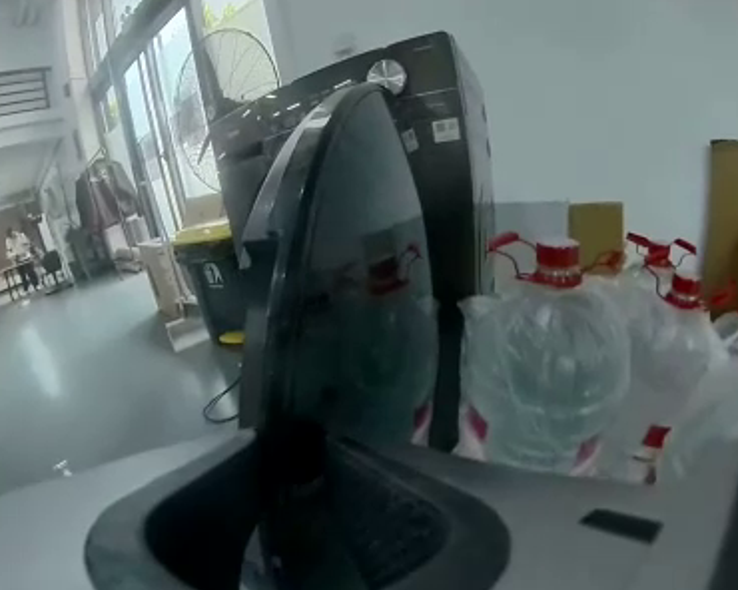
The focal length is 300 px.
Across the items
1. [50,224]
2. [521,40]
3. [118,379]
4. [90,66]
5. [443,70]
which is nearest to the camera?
[443,70]

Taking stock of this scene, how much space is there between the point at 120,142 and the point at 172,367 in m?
3.495

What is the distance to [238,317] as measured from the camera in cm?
124.1

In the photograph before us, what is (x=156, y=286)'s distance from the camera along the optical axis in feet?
5.406

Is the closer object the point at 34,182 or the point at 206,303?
the point at 206,303

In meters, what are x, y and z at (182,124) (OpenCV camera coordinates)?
(-1.600, -1.560, 2.094)

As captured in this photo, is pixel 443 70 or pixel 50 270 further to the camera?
pixel 50 270

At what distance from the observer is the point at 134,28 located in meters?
1.743

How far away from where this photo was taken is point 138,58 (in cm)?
195.4

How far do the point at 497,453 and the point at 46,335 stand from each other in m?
2.909

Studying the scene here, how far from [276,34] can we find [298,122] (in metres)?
1.232

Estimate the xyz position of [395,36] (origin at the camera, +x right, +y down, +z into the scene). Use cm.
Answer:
(17.3, -106.7, 103.8)

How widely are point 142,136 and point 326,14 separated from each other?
2707mm

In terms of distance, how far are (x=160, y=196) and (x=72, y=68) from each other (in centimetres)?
271.1

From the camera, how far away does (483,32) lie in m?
0.921

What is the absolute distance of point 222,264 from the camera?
1090 mm

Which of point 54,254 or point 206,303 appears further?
point 54,254

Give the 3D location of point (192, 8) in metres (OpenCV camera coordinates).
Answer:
(-1.231, -2.289, 1.496)

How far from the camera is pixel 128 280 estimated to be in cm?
269.1

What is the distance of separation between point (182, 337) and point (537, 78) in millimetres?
1972

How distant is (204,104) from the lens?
1.913 meters

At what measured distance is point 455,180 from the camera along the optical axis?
0.475 metres

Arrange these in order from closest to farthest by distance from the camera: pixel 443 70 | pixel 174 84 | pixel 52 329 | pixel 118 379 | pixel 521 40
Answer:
1. pixel 443 70
2. pixel 521 40
3. pixel 118 379
4. pixel 52 329
5. pixel 174 84
